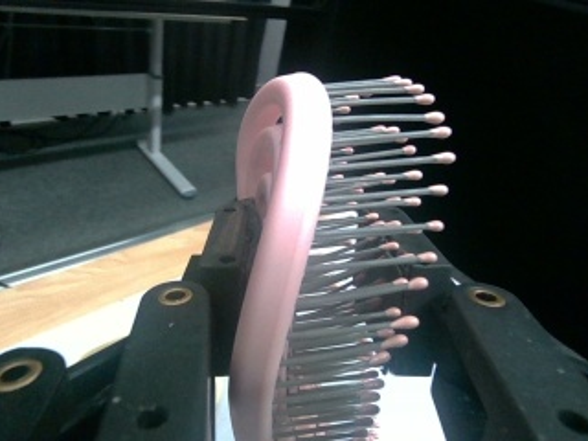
Input: Which of these two is further from the camera: the spot at pixel (254, 414), the spot at pixel (179, 179)?
[a] the spot at pixel (254, 414)
[b] the spot at pixel (179, 179)
Output: b
Input: Distance from camera: which is greater, the spot at pixel (67, 294) or the spot at pixel (212, 37)?
[a] the spot at pixel (67, 294)
[b] the spot at pixel (212, 37)
Output: b
Input: How far is it from the spot at pixel (344, 333) over to the spot at pixel (208, 74)?
[a] 37.1 inches
[b] 97.0 inches
[c] 60.0 inches
[d] 156.9 inches
Output: b
Input: Distance from the spot at pixel (212, 37) to the spot at pixel (179, 179)?
[a] 39.2 inches
[b] 64.0 inches
Output: a
Input: I want the depth gap: how far behind the spot at pixel (344, 333) is the spot at pixel (208, 74)?
[a] 88.2 inches
[b] 133.4 inches
Output: a
